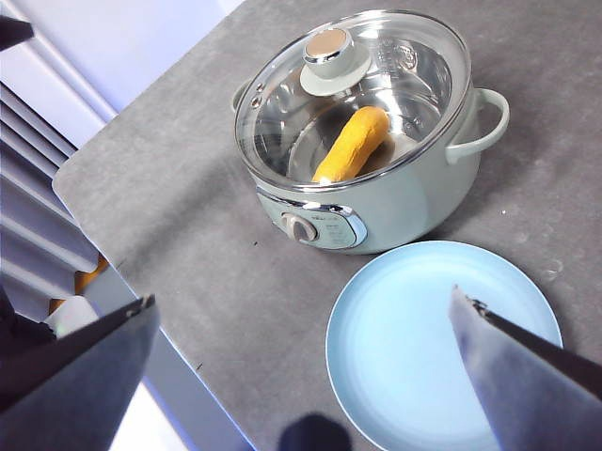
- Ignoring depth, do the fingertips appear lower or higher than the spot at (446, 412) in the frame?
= higher
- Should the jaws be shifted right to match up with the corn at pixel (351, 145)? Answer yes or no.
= yes
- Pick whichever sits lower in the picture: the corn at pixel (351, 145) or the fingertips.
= the fingertips
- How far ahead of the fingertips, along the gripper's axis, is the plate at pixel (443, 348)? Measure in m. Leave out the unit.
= 0.201
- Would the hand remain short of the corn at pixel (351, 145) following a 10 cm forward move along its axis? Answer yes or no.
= yes
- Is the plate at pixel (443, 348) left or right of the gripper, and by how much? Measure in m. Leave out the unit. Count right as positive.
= +0.122
